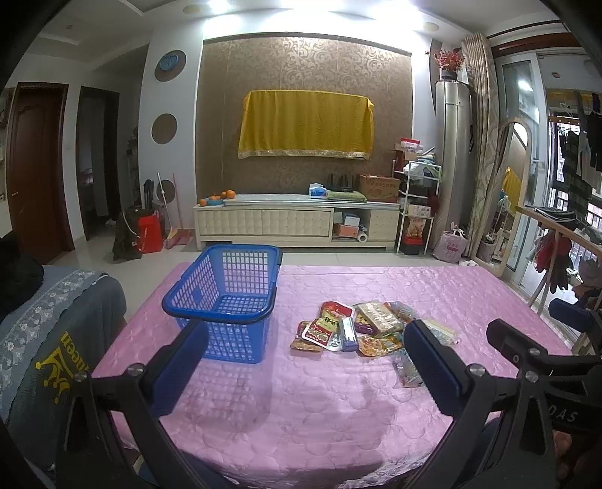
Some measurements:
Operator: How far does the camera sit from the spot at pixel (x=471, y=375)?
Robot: Around 0.057 meters.
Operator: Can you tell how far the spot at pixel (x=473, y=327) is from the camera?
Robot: That's 0.422 meters.
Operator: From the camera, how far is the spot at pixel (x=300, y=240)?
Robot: 1.834 meters from the camera.
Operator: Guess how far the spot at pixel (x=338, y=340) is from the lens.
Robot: Somewhere near 0.420 meters.
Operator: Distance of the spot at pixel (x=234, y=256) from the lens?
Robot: I'd say 0.514 meters.
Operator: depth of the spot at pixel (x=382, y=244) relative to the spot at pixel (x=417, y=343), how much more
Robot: Around 1.812 meters deeper.
